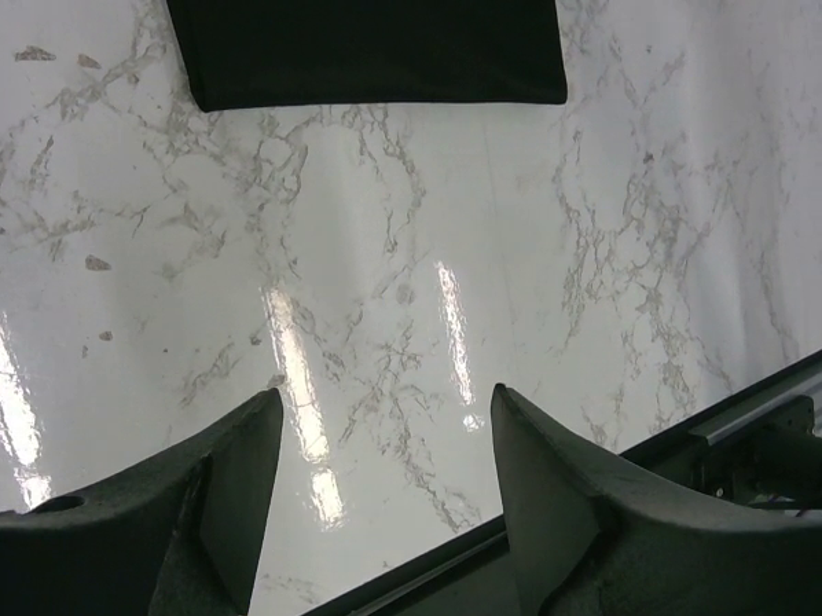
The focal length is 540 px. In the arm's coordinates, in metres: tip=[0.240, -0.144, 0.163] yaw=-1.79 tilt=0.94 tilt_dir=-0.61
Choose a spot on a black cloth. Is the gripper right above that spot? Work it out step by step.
Black cloth: at (254, 54)
Where the gripper would land: (250, 358)
Gap right in the picture ≈ -0.002 m
Gap up in the picture ≈ 0.150 m
Picture right, in the arm's axes = (cos(yaw), sin(yaw)) = (cos(-1.79), sin(-1.79)) = (-0.217, -0.976)
Picture up, in the arm's axes = (-sin(yaw), cos(yaw)) = (0.976, -0.217)
Move = gap right · picture right + gap up · picture up = -0.002 · (-0.217, -0.976) + 0.150 · (0.976, -0.217) = (0.147, -0.031) m
Target = tip + move = (0.240, -0.144) + (0.147, -0.031) = (0.387, -0.175) m
Length of the move = √(0.147² + (-0.031)²) = 0.150 m
Lined up (within 0.02 m)? 0.150 ≥ 0.02, so no
